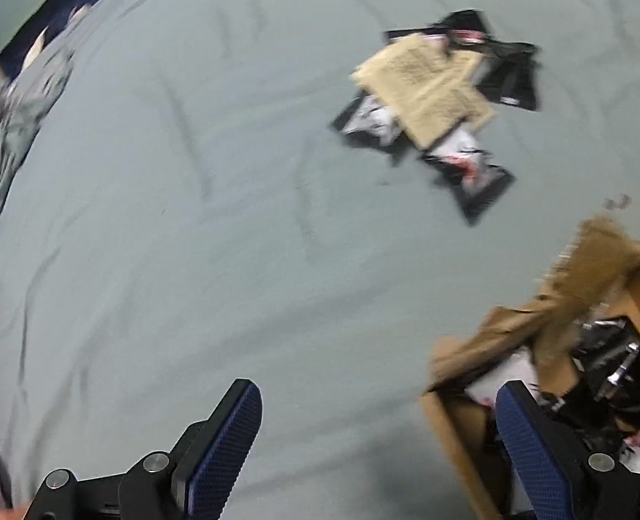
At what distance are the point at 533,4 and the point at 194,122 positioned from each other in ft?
1.28

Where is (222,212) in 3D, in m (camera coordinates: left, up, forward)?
(0.081, 0.039, 0.304)

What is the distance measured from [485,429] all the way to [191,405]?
0.21m

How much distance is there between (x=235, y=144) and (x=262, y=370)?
7.73 inches

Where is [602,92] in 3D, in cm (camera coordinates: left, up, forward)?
(-25.1, 16.2, 25.0)

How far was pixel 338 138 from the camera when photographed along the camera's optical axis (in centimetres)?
29.7

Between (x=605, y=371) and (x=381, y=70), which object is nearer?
(x=605, y=371)

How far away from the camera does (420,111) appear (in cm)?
25.7

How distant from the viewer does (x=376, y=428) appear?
22.2 cm

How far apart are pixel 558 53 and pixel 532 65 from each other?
4.1 centimetres

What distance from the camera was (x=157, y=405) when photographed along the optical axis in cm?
26.8

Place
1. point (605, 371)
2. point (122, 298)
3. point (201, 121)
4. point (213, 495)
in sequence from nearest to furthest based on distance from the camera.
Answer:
point (213, 495) → point (605, 371) → point (122, 298) → point (201, 121)

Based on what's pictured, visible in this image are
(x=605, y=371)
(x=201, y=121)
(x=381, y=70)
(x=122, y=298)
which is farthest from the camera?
(x=201, y=121)

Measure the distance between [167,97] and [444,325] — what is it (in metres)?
0.38

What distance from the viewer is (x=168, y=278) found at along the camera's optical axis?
29.9 cm

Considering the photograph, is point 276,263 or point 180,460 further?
point 276,263

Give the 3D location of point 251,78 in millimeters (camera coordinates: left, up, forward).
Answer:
(75, 184, 351)

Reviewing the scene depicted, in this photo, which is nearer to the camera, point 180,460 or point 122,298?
point 180,460

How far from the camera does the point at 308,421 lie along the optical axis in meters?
0.23

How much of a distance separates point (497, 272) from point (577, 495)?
19.7cm

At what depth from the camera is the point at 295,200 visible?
288 millimetres

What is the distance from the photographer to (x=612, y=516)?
1.63 inches

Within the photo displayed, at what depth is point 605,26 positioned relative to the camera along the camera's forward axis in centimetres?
27.2
